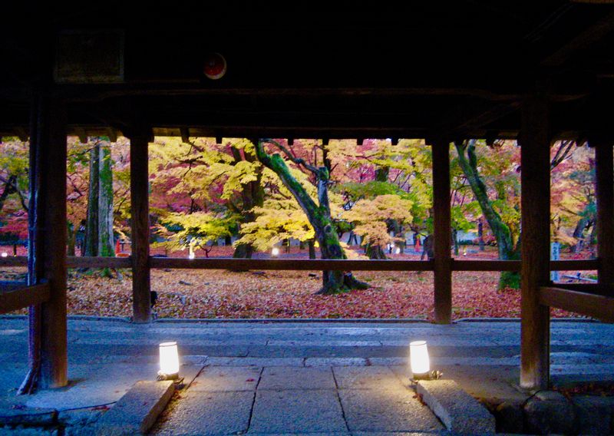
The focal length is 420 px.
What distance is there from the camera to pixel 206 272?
1697 cm

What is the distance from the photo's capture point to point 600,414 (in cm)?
372

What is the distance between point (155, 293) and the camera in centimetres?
725

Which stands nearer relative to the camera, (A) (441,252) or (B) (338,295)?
(A) (441,252)

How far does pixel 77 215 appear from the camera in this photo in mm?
14812

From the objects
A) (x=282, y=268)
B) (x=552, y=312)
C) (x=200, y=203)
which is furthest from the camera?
(x=200, y=203)

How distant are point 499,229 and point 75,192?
1443 centimetres

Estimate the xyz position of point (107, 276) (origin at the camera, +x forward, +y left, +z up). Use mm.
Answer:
(13945, 6555, -1932)

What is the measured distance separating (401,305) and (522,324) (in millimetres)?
6892

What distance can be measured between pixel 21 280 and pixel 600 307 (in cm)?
1617

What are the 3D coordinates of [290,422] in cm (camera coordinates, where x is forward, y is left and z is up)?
(342, 13, -165)

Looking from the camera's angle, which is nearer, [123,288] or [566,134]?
[566,134]

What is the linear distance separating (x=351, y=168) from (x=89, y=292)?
838cm

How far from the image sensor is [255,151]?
36.7ft

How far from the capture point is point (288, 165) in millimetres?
12586

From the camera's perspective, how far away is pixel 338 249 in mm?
10938

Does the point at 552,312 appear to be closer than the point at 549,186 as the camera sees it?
No

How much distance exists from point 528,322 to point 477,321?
128 inches

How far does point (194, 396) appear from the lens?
3.92m

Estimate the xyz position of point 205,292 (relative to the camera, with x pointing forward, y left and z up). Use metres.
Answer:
(12.49, 3.00, -2.21)

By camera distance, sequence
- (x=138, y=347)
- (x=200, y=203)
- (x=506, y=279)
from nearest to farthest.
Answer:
(x=138, y=347) < (x=506, y=279) < (x=200, y=203)

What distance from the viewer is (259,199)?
15430 mm

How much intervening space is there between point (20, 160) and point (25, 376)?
10.3 m
